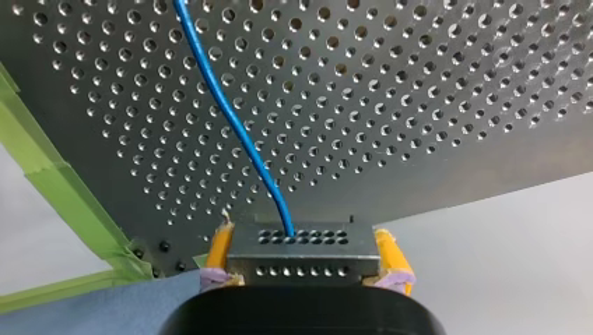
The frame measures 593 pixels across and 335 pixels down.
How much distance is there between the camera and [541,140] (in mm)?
332

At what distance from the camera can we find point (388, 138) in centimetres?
33.1

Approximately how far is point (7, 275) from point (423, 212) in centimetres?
41.9

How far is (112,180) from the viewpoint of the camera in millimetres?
357

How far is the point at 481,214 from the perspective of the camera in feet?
1.29

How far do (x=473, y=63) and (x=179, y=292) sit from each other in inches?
17.21

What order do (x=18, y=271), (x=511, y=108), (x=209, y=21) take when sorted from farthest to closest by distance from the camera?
(x=18, y=271), (x=511, y=108), (x=209, y=21)

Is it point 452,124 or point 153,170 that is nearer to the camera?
point 452,124

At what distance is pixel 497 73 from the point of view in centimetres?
29.9

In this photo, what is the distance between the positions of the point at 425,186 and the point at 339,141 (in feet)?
0.28

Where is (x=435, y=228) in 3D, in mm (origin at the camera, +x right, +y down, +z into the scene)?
(134, 48, 411)

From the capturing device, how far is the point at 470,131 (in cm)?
32.7

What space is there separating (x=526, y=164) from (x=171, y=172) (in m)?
0.29

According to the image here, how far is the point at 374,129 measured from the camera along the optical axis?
32.6 cm

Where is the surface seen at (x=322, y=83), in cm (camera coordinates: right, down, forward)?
(1.7, -7.0, 30.4)

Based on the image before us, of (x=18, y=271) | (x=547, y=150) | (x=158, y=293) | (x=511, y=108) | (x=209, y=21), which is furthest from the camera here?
(x=158, y=293)

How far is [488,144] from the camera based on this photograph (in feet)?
1.10

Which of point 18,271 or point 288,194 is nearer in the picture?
point 288,194

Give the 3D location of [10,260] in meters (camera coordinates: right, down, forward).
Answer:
(-0.285, 0.080, 0.418)

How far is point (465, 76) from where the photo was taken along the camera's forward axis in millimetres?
300

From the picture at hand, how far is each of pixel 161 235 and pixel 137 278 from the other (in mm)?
70

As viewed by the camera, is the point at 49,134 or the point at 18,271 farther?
the point at 18,271

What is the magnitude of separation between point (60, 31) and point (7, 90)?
6.8 cm
